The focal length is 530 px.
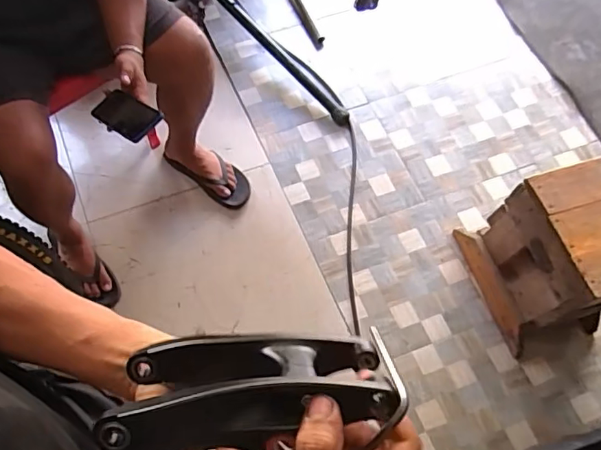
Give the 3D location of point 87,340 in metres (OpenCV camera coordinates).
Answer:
(-0.174, 0.094, 0.409)

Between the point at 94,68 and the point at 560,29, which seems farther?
the point at 560,29

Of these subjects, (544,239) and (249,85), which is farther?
(249,85)

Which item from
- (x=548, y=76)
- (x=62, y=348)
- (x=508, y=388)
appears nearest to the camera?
(x=62, y=348)

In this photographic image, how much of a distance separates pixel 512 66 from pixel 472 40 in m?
0.159

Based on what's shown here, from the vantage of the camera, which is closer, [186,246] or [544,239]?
[544,239]

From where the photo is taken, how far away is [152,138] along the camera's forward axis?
1.660 meters

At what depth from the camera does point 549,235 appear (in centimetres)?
127.3

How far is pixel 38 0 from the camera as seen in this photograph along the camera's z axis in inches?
42.10

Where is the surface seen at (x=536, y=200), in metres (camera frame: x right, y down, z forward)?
(0.524, -0.052, 1.293)

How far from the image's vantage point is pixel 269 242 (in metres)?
1.521

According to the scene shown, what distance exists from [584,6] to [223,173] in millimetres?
1414

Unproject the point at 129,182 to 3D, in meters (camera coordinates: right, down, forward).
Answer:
(-0.536, -0.133, 1.600)

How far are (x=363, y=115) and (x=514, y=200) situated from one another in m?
0.624

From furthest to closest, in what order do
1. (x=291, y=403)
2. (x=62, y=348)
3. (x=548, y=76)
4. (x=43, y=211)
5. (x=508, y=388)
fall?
(x=548, y=76) > (x=508, y=388) > (x=43, y=211) > (x=62, y=348) > (x=291, y=403)

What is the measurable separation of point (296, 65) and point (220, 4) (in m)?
0.346

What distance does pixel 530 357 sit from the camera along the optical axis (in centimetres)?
153.9

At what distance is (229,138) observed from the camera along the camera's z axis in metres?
1.677

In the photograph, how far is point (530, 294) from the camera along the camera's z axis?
4.794ft

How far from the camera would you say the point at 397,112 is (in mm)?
1821

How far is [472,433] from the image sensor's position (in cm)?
142.9

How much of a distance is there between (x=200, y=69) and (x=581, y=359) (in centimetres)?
127.1

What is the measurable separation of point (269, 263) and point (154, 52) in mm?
626
